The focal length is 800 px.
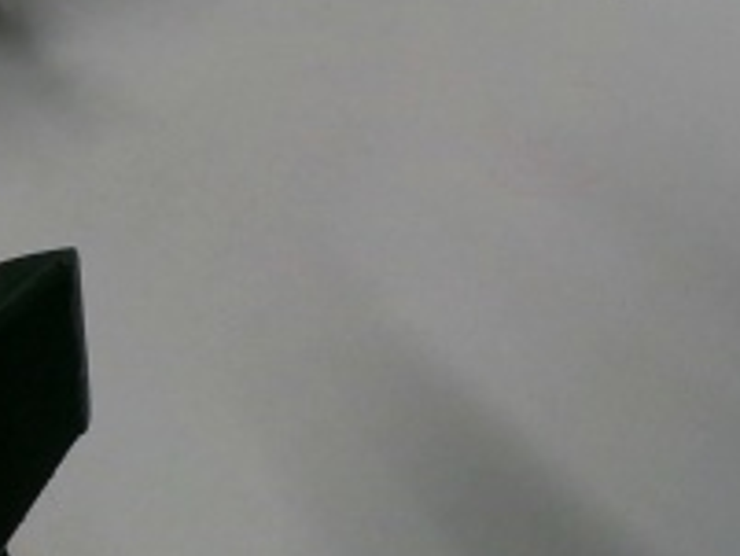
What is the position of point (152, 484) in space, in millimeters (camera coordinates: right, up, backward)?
(-51, -48, -194)

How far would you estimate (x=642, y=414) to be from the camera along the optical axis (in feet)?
0.53

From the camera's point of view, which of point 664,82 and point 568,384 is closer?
point 568,384

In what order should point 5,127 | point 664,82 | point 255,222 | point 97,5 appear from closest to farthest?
point 664,82, point 255,222, point 5,127, point 97,5

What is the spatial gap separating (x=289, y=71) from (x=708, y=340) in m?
0.16

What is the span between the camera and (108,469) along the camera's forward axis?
200mm

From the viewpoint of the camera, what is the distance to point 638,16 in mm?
220

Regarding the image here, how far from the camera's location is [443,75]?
23.5 centimetres

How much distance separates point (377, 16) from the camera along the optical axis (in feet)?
0.86

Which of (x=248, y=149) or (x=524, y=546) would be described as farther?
(x=248, y=149)

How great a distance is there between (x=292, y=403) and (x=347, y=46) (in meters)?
0.12

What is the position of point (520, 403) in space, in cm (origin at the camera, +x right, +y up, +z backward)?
(3.2, -2.6, -17.1)

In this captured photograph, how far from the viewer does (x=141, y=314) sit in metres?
0.22

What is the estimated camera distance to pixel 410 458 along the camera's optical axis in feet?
0.57

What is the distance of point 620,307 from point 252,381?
89 millimetres

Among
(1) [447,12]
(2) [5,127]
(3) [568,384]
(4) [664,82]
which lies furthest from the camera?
(2) [5,127]

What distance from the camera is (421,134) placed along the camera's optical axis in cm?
22.5

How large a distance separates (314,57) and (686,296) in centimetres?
14.7

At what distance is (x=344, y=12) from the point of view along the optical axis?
269 mm

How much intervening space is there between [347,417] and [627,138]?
0.10m

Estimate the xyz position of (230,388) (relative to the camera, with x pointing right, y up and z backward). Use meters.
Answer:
(-0.034, -0.027, -0.200)

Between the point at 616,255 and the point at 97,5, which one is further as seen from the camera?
the point at 97,5

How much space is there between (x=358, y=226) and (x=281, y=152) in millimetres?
43
